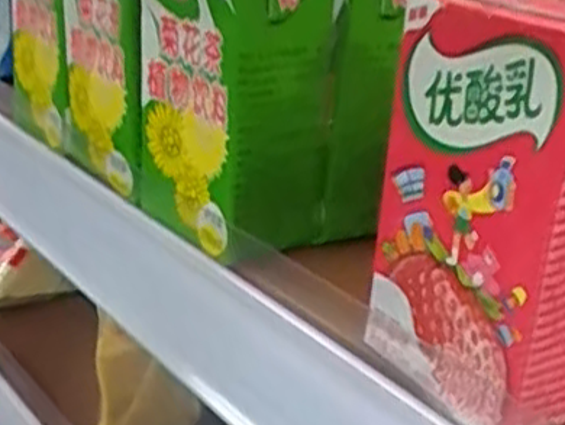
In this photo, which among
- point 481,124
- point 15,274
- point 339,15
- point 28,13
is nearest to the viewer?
point 481,124

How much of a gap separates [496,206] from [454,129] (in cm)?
2.4

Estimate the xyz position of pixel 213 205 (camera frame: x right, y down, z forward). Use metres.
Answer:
(-0.024, -0.003, 0.328)

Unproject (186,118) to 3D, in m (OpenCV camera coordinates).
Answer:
(-0.034, -0.033, 0.333)

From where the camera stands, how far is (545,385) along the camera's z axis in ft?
0.764

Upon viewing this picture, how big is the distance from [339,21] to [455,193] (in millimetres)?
100

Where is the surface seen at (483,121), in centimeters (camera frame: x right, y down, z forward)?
(5.0, -2.3, 22.9)

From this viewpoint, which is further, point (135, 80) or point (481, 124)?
point (135, 80)

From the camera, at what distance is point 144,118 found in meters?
0.349

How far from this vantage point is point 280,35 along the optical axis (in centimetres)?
30.2

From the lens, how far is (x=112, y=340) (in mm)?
506

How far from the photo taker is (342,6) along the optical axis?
315mm

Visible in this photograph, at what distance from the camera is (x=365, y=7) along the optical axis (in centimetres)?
31.9

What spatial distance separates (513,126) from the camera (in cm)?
22.0

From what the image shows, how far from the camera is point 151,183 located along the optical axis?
355 mm

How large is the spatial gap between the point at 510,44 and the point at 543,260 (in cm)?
5.1

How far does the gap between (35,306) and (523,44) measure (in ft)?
1.693

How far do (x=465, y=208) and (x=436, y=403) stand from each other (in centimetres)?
5.7

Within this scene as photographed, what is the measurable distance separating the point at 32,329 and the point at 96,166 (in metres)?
0.313

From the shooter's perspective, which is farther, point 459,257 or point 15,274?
point 15,274

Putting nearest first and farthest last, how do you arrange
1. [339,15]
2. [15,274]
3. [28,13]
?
1. [339,15]
2. [28,13]
3. [15,274]

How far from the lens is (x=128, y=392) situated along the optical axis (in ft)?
1.654

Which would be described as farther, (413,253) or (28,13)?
(28,13)
